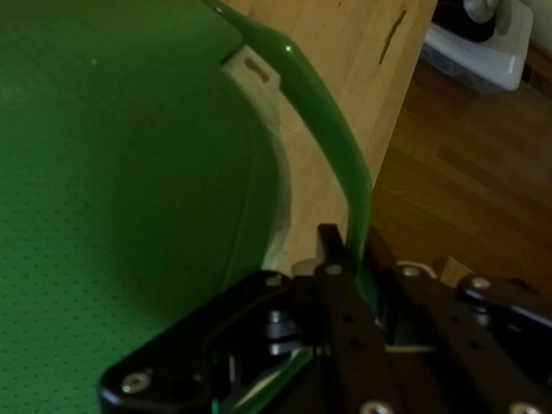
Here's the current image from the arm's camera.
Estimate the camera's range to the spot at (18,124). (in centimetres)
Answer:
13.1
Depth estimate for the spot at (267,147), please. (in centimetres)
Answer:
14.9
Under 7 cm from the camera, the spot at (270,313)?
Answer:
no
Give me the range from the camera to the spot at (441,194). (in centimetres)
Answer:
151.2
